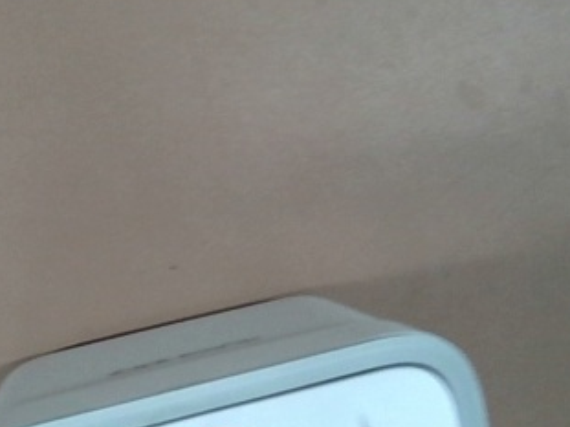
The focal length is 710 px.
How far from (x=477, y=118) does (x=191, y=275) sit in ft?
0.459

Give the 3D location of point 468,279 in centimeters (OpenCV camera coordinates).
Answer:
(7.8, 2.9, 31.9)

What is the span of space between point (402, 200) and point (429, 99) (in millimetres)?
44

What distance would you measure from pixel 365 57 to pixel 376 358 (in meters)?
0.159

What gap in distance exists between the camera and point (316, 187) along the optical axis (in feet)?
0.992

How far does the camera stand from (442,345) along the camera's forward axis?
188 mm

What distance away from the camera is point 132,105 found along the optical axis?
284 mm

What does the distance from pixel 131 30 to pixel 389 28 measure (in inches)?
4.25

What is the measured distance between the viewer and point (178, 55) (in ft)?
0.945

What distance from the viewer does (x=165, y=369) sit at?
7.99 inches

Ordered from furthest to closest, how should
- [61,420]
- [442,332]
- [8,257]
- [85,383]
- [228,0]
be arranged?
[442,332] > [228,0] > [8,257] > [85,383] > [61,420]

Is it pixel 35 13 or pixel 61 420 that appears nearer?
pixel 61 420

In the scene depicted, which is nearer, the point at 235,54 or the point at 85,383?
the point at 85,383

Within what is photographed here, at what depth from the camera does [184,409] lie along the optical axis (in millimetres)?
178

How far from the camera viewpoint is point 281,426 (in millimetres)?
180

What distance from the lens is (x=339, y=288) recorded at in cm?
30.5

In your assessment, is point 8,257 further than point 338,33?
No

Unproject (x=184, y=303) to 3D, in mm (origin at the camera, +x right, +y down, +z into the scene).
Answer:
(-42, 37, 289)

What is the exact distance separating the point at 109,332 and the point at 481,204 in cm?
16.8

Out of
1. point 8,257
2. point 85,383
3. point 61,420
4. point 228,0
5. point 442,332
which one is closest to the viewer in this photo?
point 61,420

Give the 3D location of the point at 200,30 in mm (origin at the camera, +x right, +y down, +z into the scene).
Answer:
(-35, -74, 290)

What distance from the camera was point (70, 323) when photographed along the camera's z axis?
27.8 centimetres

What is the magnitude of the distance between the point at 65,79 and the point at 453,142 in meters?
0.165
